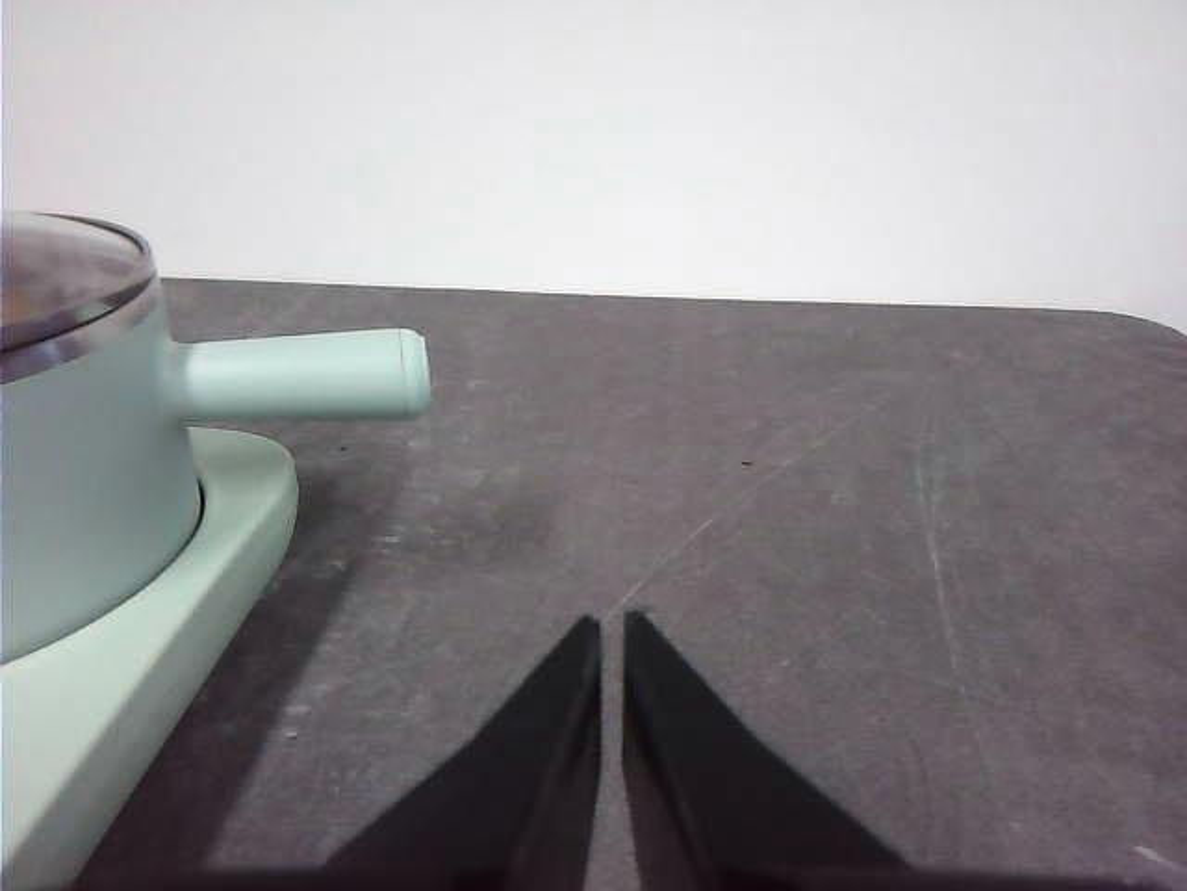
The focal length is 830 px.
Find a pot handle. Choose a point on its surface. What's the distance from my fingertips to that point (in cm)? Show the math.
Where the fingertips would meet: pixel (614, 643), depth ≈ 12.3 cm
Pot handle: pixel (340, 372), depth ≈ 27.8 cm
Forward = object depth - fingertip depth = 27.8 - 12.3 = 15.5 cm
Right of the fingertips ≈ -9.0 cm
Down from the fingertips ≈ -5.3 cm
Straight-line distance = √(forward² + right² + down²) = √(15.5² + (-9.0)² + (-5.3)²) = 18.7 cm
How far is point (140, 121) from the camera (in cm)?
67.3
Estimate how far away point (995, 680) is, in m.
0.322
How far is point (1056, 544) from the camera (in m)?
0.406
